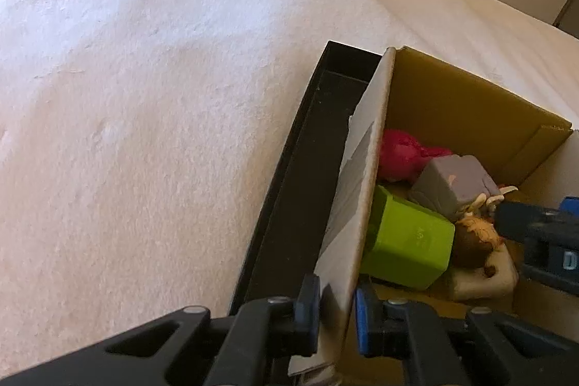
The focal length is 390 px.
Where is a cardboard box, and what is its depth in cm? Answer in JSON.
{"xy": [527, 147], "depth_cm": 25.2}
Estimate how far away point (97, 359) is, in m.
0.061
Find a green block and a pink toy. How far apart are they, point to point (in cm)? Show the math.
Green block: pixel (409, 240), depth: about 19.7 cm
Pink toy: pixel (404, 156), depth: about 24.4 cm
Gap in the image plane: about 4.8 cm
Depth gap = 24.4 - 19.7 = 4.7 cm
Total distance = sqrt(gap in the image plane^2 + depth gap^2) = sqrt(4.8^2 + 4.7^2) = 6.7 cm
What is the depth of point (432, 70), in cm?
22.4
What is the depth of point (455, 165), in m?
0.237
